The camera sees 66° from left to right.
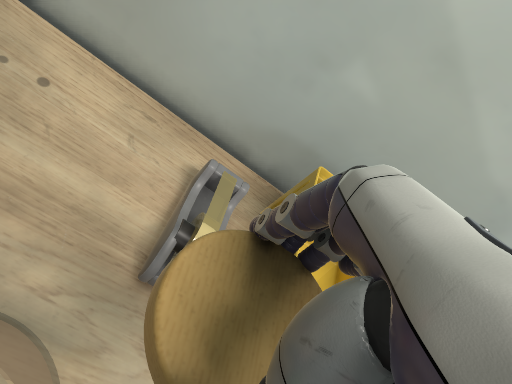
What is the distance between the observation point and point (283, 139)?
0.521 m

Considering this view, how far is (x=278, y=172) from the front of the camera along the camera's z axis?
0.568 meters

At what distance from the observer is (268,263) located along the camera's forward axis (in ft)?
0.682

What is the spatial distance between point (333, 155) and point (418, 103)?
12.5cm

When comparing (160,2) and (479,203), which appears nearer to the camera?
(160,2)

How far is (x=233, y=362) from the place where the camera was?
16.9 centimetres

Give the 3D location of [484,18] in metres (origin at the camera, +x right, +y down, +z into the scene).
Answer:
(0.205, -0.155, 0.354)

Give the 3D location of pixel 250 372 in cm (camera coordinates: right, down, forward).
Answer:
(-0.2, 7.8, 17.1)

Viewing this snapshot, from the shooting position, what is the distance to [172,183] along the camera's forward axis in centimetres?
47.7

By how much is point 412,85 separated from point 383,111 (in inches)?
1.70

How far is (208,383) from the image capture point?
0.159 metres

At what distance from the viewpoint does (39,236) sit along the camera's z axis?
36.7cm

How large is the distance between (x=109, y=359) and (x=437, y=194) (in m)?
0.427

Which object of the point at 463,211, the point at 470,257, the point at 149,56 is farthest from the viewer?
the point at 463,211

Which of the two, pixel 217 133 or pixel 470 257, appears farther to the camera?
pixel 217 133

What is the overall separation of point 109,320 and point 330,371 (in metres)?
0.325

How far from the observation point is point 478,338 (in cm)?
6.9

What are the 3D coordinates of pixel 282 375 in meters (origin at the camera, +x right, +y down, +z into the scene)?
(0.007, 0.049, 0.105)

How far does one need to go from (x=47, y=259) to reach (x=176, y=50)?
0.890 feet

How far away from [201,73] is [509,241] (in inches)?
18.35

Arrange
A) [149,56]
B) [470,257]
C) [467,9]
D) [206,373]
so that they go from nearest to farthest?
[470,257] → [206,373] → [467,9] → [149,56]

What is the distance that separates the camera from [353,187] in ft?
0.421

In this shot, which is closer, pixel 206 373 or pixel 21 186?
pixel 206 373
